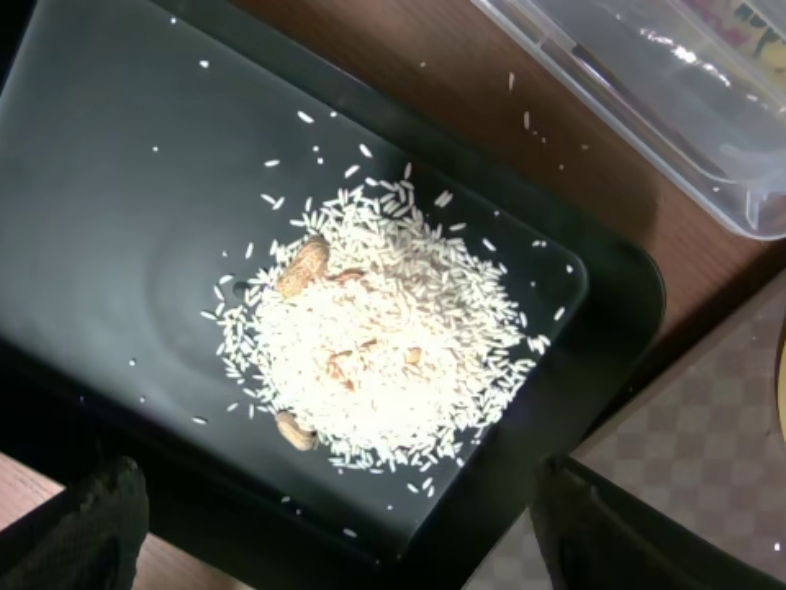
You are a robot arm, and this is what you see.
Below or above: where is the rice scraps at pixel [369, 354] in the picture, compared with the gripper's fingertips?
Above
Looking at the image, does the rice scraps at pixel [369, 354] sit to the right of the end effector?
Yep
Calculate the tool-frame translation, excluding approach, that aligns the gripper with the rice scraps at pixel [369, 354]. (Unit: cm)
1.5 right; 4.6 down
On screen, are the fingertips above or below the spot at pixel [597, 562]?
Above
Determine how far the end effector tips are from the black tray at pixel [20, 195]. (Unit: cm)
19.9
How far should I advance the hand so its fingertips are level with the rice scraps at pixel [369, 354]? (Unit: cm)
11.5
